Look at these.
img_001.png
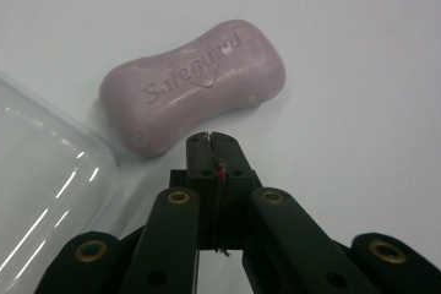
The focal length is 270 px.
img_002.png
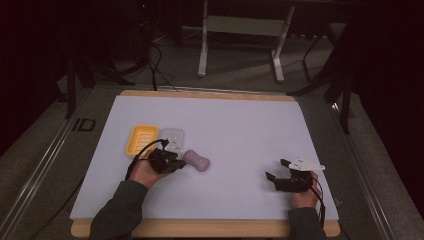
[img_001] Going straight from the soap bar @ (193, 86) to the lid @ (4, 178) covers 4 inches.
